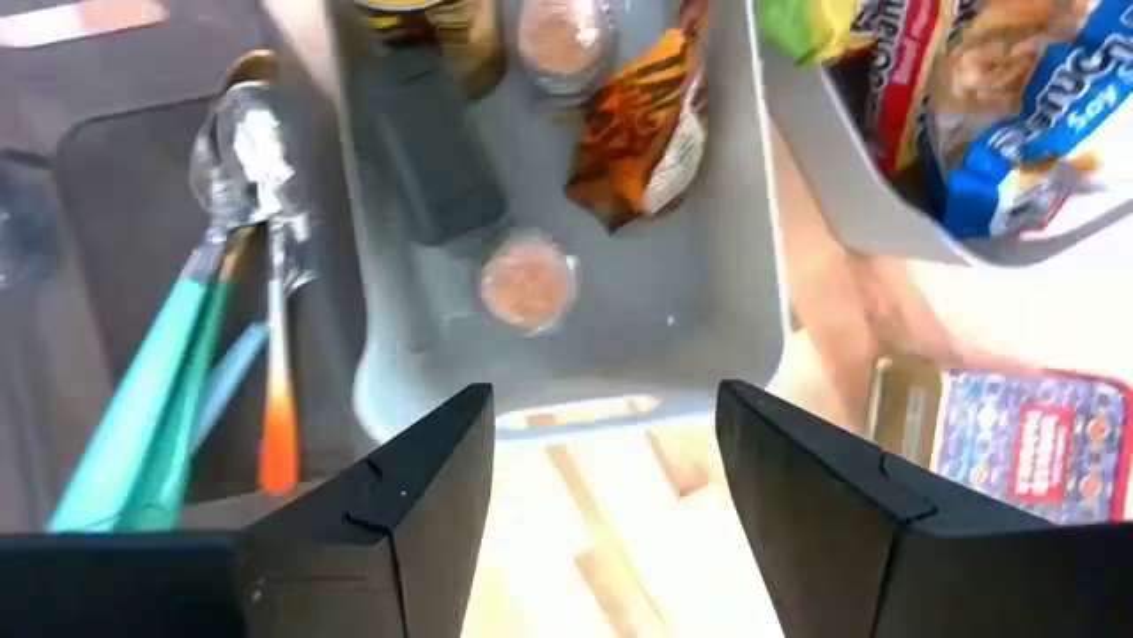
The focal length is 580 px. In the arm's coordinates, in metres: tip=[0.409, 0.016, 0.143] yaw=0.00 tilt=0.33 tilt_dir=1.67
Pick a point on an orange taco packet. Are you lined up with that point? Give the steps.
Orange taco packet: pixel (639, 128)
Going straight down, the gripper lands at: (598, 345)
Error right in the image ≈ 0.011 m
Error up in the image ≈ 0.080 m
Image right, in the arm's axes = (cos(yaw), sin(yaw)) = (cos(0.00), sin(0.00)) = (1.000, 0.000)
Image up, in the arm's axes = (-sin(yaw), cos(yaw)) = (0.000, 1.000)
Move = error right × image right + error up × image up = 0.011 × (1.000, 0.000) + 0.080 × (0.000, 1.000) = (0.011, 0.080) m
New position = tip + move = (0.409, 0.016) + (0.011, 0.080) = (0.420, 0.096) m
Distance to move = √(0.011² + 0.080²) = 0.081 m
Lined up (within 0.02 m)? 0.081 ≥ 0.02, so no
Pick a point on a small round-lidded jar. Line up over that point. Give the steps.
Small round-lidded jar: pixel (530, 282)
Going straight down, the gripper lands at: (598, 345)
Error right in the image ≈ -0.026 m
Error up in the image ≈ 0.027 m
Image right, in the arm's axes = (cos(yaw), sin(yaw)) = (cos(0.00), sin(0.00)) = (1.000, 0.000)
Image up, in the arm's axes = (-sin(yaw), cos(yaw)) = (0.000, 1.000)
Move = error right × image right + error up × image up = -0.026 × (1.000, 0.000) + 0.027 × (0.000, 1.000) = (-0.026, 0.027) m
New position = tip + move = (0.409, 0.016) + (-0.026, 0.027) = (0.383, 0.043) m
Distance to move = √((-0.026)² + 0.027²) = 0.037 m
Lined up before the move (within 0.02 m)? 0.037 ≥ 0.02, so no
